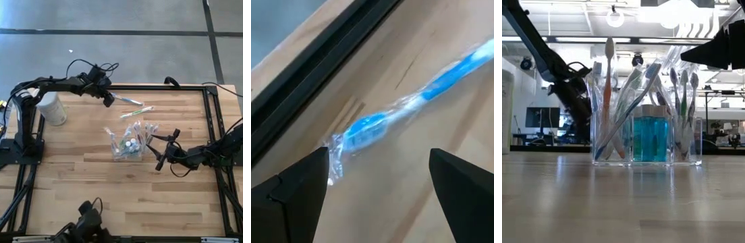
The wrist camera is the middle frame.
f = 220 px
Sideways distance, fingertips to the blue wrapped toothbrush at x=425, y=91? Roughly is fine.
3cm to the right
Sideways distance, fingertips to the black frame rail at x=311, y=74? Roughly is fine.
4cm to the left
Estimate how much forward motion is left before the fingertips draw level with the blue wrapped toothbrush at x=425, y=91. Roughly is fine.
About 5cm
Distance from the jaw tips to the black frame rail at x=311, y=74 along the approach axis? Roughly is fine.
About 4cm
